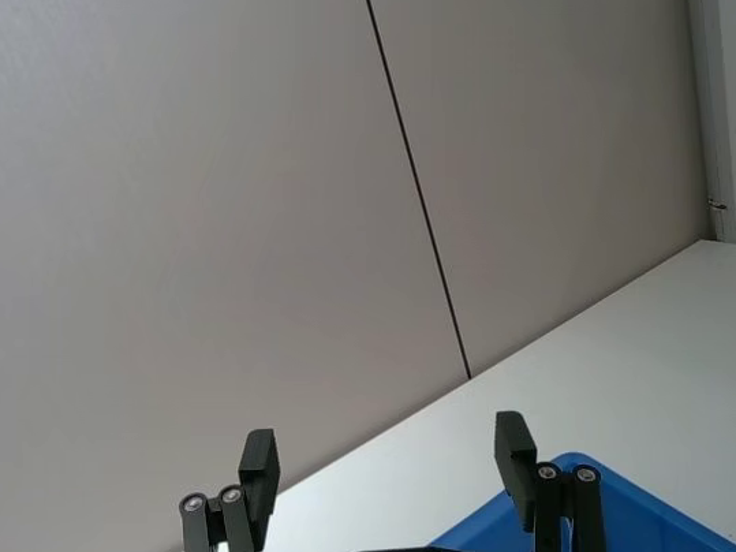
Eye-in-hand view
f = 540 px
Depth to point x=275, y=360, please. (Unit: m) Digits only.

0.498

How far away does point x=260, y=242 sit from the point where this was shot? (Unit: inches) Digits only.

18.6

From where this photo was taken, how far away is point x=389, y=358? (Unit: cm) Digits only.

55.6

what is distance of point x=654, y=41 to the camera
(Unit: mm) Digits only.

649

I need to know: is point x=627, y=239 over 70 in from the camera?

no

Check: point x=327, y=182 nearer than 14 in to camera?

no

